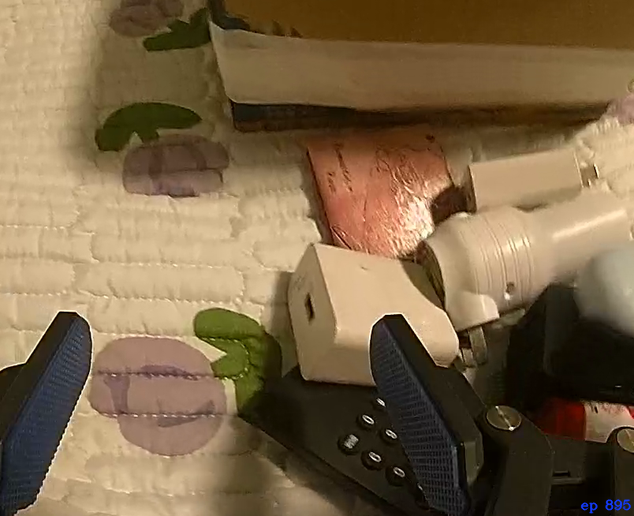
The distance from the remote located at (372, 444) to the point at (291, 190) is 11.8 centimeters.
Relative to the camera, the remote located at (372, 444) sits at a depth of 14.8 centimeters.
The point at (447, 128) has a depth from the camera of 23.6 centimeters.
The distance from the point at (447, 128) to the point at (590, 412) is 15.2 centimeters.
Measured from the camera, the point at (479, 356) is 18.4 centimeters away.
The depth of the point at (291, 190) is 21.8 centimeters.
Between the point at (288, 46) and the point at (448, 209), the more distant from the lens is the point at (448, 209).
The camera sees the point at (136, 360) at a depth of 15.9 centimeters.
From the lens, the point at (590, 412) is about 15.3 centimeters away.
